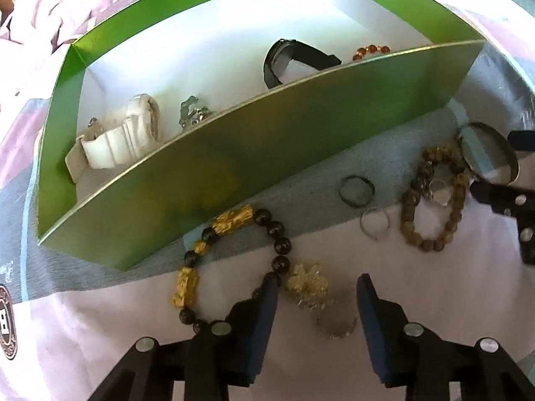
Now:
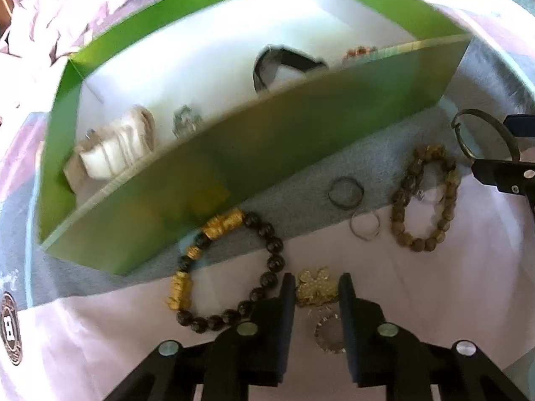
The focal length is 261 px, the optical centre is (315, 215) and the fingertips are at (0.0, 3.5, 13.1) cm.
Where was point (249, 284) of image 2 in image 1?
[255, 283]
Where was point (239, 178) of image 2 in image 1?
[249, 172]
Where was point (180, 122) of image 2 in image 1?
[187, 113]
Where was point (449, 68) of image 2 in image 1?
[460, 71]
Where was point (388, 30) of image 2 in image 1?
[400, 30]
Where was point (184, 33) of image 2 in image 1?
[191, 23]
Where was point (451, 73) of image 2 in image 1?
[461, 76]
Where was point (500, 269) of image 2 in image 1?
[505, 270]
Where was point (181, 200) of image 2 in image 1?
[187, 192]
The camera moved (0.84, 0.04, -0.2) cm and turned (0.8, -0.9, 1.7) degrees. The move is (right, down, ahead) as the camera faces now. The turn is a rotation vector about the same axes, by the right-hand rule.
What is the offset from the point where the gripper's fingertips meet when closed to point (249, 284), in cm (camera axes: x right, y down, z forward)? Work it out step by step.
Match in image 1: (255, 283)
Lens distortion: too large to triangulate
Estimated depth ≈ 13.7 cm
Right of the camera ≈ -3.6 cm
Down from the camera ≈ 3.8 cm
From the fingertips = (right, down, depth) - fingertips = (-3.6, 3.8, 13.7) - (0.0, 3.5, 13.1) = (-3.6, 0.3, 0.6) cm
Between the fingers? maybe
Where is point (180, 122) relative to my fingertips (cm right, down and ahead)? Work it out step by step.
Match in image 1: (187, 113)
Lens distortion: too large to triangulate
Estimated depth ≈ 16.3 cm
Right of the camera ≈ -9.9 cm
Down from the camera ≈ -6.8 cm
From the fingertips = (right, down, depth) - fingertips = (-9.9, -6.8, 16.3) - (0.0, 3.5, 13.1) = (-9.9, -10.3, 3.2) cm
Between the fingers? no
